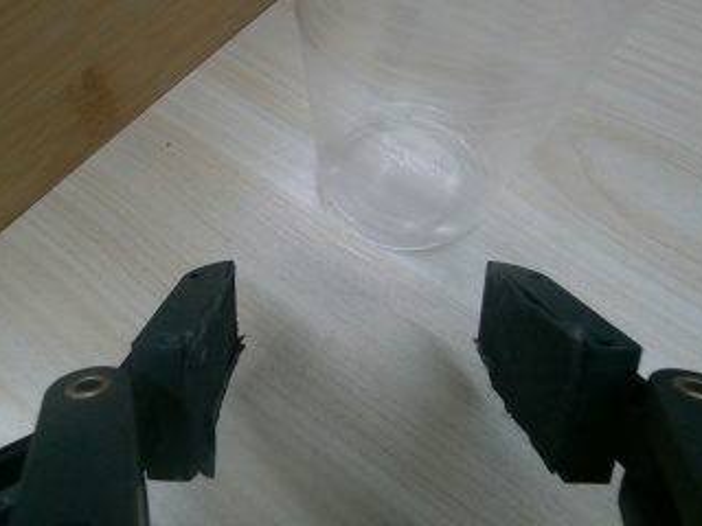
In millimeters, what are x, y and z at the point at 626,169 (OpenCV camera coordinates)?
(82, -28, 147)

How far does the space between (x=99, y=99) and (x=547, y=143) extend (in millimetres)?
132

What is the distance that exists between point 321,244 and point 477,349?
0.05m

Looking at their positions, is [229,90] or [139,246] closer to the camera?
[139,246]

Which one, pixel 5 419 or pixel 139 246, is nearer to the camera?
pixel 5 419

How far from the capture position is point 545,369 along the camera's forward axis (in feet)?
0.25

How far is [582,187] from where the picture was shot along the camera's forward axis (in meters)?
0.14

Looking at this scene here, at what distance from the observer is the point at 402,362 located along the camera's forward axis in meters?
0.11

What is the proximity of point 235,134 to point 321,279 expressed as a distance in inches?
2.16

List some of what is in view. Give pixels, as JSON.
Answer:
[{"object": "cup", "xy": [413, 141]}]

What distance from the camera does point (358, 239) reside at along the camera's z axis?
130 mm

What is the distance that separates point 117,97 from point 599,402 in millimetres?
138

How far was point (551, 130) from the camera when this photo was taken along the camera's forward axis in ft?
0.50

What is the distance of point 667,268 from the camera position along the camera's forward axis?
5.24 inches

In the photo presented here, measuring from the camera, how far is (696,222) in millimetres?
140

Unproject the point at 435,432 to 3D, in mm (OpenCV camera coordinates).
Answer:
(19, 38, 107)

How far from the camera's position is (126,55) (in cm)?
12.8

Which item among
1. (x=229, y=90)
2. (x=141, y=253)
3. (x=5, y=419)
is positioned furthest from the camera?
(x=229, y=90)
